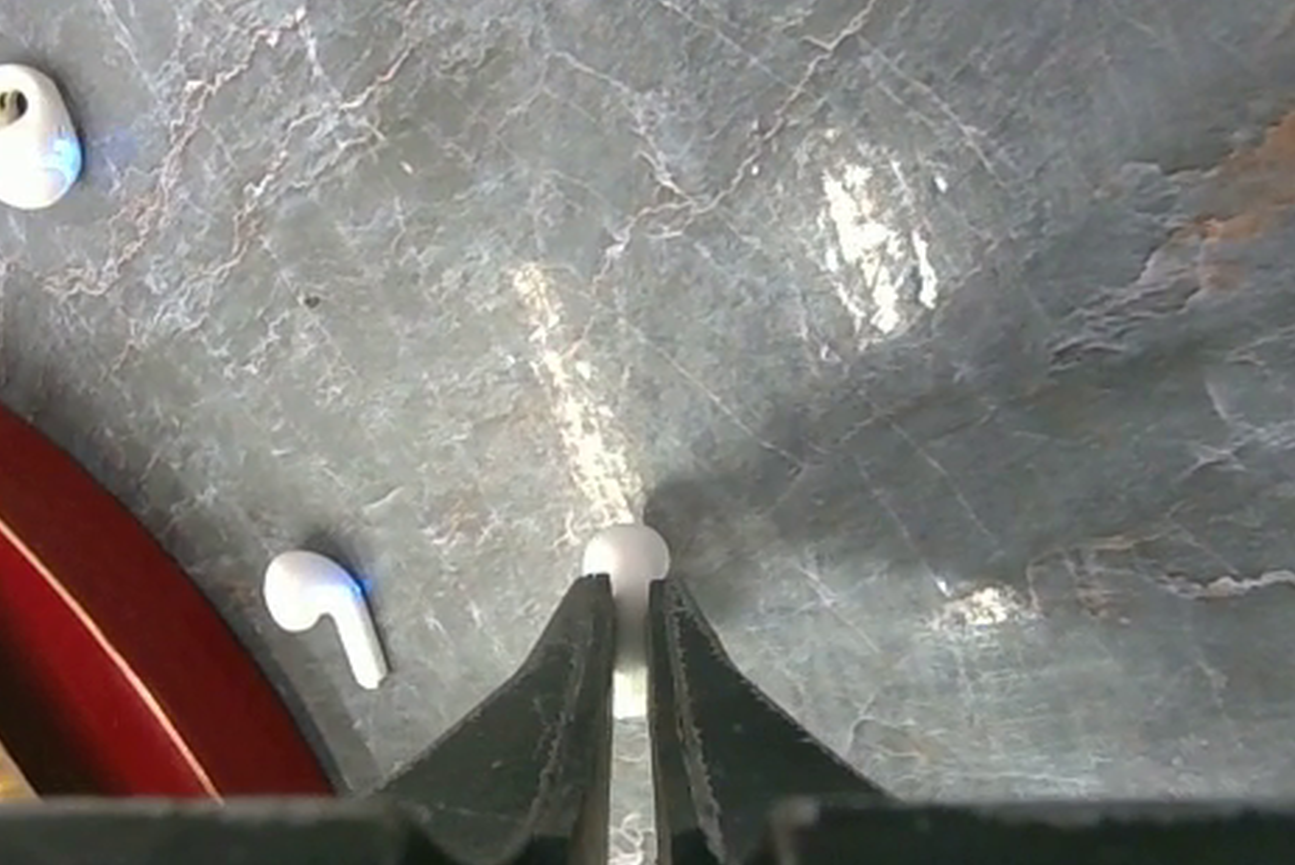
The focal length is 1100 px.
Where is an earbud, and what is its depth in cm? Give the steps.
Location: (311, 589)
Edge pixels: (268, 565), (381, 647)
Size in the image = √((381 - 268)² + (647 - 565)²) = 140 px
Real size ≈ 2.7 cm
Depth = focal length · real size / size in the image = 1100 · 2.7 / 140 = 21.2 cm
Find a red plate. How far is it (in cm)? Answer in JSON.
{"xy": [15, 592], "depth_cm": 28.5}
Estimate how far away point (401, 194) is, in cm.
16.8
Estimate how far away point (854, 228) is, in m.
0.133
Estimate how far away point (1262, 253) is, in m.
0.112
